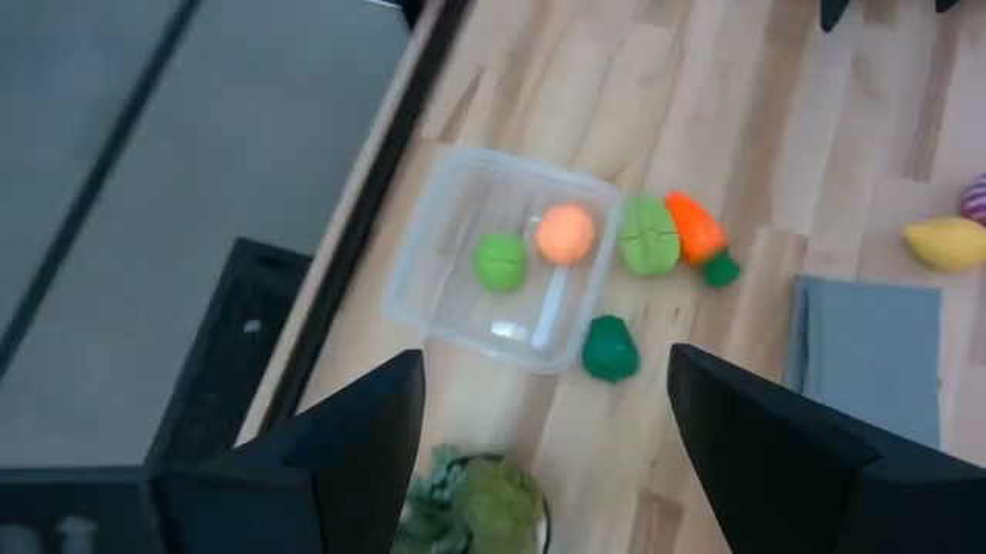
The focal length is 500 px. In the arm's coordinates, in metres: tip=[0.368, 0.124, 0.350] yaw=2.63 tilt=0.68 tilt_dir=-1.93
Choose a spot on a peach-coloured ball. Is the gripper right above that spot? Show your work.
Peach-coloured ball: pixel (566, 230)
Spot straight below the gripper: (560, 428)
Gap right in the picture ≈ 0.013 m
Gap up in the picture ≈ 0.164 m
Picture right, in the arm's axes = (cos(yaw), sin(yaw)) = (cos(2.63), sin(2.63)) = (-0.872, 0.490)
Picture up, in the arm's axes = (-sin(yaw), cos(yaw)) = (-0.490, -0.872)
Move = gap right * picture right + gap up * picture up = 0.013 * (-0.872, 0.490) + 0.164 * (-0.490, -0.872) = (-0.092, -0.137) m
New position = tip + move = (0.368, 0.124) + (-0.092, -0.137) = (0.276, -0.013) m
Length of the move = sqrt((-0.092)^2 + (-0.137)^2) = 0.165 m
Lined up (within 0.02 m)? 0.165 >= 0.02, so no
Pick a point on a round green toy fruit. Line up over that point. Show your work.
Round green toy fruit: pixel (649, 231)
Spot straight below the gripper: (560, 428)
Gap right in the picture ≈ 0.084 m
Gap up in the picture ≈ 0.162 m
Picture right, in the arm's axes = (cos(yaw), sin(yaw)) = (cos(2.63), sin(2.63)) = (-0.872, 0.490)
Picture up, in the arm's axes = (-sin(yaw), cos(yaw)) = (-0.490, -0.872)
Move = gap right * picture right + gap up * picture up = 0.084 * (-0.872, 0.490) + 0.162 * (-0.490, -0.872) = (-0.153, -0.100) m
New position = tip + move = (0.368, 0.124) + (-0.153, -0.100) = (0.215, 0.024) m
Length of the move = sqrt((-0.153)^2 + (-0.100)^2) = 0.183 m
Lined up to begin with (within 0.02 m)? 0.183 >= 0.02, so no
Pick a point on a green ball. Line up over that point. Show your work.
Green ball: pixel (498, 256)
Spot straight below the gripper: (560, 428)
Gap right in the picture ≈ -0.048 m
Gap up in the picture ≈ 0.146 m
Picture right, in the arm's axes = (cos(yaw), sin(yaw)) = (cos(2.63), sin(2.63)) = (-0.872, 0.490)
Picture up, in the arm's axes = (-sin(yaw), cos(yaw)) = (-0.490, -0.872)
Move = gap right * picture right + gap up * picture up = -0.048 * (-0.872, 0.490) + 0.146 * (-0.490, -0.872) = (-0.030, -0.151) m
New position = tip + move = (0.368, 0.124) + (-0.030, -0.151) = (0.338, -0.027) m
Length of the move = sqrt((-0.030)^2 + (-0.151)^2) = 0.154 m
Lined up to begin with (within 0.02 m)? 0.154 >= 0.02, so no
